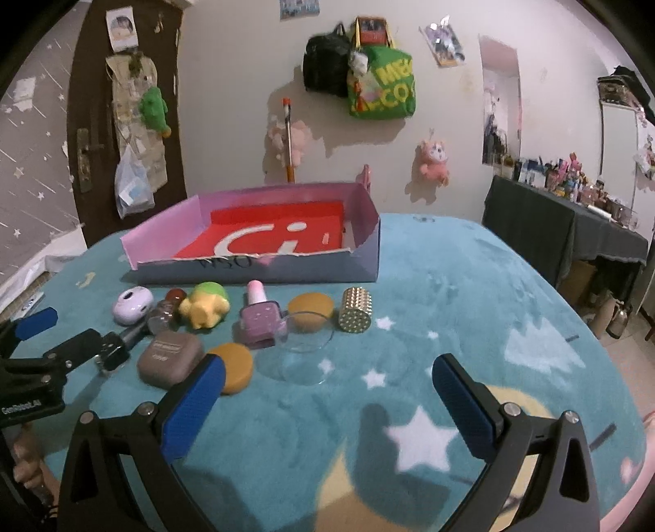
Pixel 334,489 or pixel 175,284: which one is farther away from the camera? That would be pixel 175,284.
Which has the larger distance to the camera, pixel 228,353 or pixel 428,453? The farther one is pixel 228,353.
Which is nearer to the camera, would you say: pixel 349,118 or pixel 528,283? It looks like pixel 528,283 is nearer.
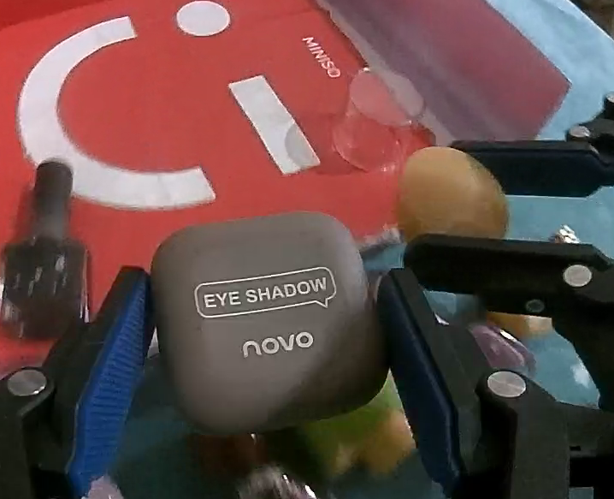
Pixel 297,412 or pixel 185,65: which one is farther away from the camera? That would be pixel 185,65.
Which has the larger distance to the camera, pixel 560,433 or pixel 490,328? The farther one is pixel 490,328.
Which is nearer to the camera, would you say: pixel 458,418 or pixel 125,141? It looks like pixel 458,418 is nearer.
